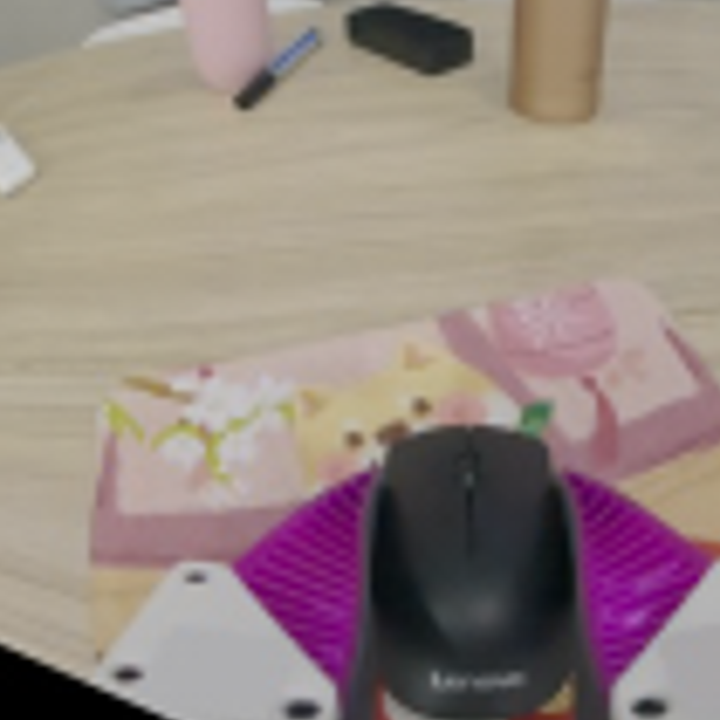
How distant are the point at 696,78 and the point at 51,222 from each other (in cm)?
51.5

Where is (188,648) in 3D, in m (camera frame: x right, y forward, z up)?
(-0.029, 0.083, -0.046)

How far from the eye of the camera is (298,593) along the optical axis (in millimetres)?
101

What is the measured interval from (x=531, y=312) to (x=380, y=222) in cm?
10.3

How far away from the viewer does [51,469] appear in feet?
0.773

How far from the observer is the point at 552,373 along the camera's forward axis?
9.29 inches

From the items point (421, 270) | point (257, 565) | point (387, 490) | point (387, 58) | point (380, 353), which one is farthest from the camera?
point (387, 58)

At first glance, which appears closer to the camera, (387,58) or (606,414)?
(606,414)

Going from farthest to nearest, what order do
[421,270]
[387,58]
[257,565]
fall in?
1. [387,58]
2. [421,270]
3. [257,565]

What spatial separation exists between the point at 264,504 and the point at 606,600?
14.6cm

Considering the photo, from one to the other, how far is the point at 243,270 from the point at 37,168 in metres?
0.247

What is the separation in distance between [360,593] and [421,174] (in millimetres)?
289

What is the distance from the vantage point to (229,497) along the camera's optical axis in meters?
0.219

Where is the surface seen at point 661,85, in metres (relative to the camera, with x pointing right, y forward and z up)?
(0.238, 0.400, 0.216)

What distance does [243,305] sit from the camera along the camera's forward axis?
0.287 metres

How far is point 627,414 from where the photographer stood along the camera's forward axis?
218 mm

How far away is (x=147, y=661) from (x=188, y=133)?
0.404m

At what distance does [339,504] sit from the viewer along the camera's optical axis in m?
0.133

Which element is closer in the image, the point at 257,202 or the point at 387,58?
the point at 257,202

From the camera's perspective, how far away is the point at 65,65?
0.566 meters

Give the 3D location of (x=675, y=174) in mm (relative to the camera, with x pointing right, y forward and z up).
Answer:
(193, 320, 111)

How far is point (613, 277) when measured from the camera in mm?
264

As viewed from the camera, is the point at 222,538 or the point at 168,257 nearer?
the point at 222,538
